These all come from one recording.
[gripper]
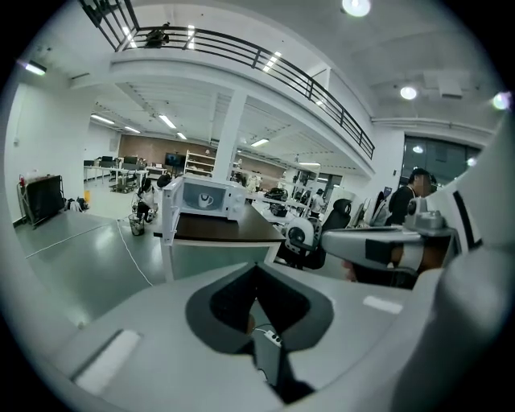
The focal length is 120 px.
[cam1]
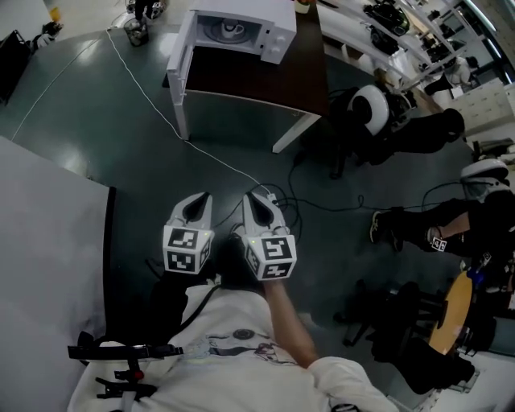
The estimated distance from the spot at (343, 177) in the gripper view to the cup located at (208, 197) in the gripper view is 6.05 meters.
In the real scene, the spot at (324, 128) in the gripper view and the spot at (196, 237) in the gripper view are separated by 2.92 meters, point to point.
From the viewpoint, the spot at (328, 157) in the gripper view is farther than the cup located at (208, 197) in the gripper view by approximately 3.23 meters.
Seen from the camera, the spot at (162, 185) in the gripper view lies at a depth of 4.19 meters.
